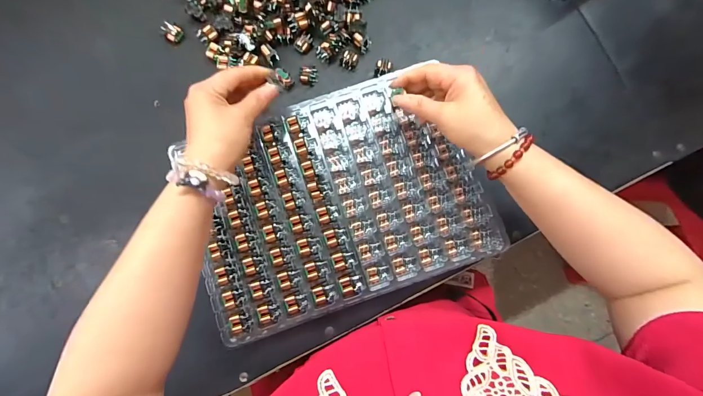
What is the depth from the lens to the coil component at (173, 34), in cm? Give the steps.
Edges: (160, 25), (182, 40)
Physical span across the view ≈ 3.3 cm
Span in pixels = sqrt((182 - 160)^2 + (40 - 25)^2) = 27 px
Focal length ≈ 320 px
Distance = focal length * physical span / span in pixels = 320 * 3.3 / 27 = 39.1 cm
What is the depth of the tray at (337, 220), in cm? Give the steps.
Edges: (205, 286), (484, 189)
Physical span across the view ≈ 34.4 cm
Span in pixels = sqrt((484 - 205)^2 + (286 - 189)^2) = 295 px
Distance = focal length * physical span / span in pixels = 320 * 34.4 / 295 = 37.3 cm
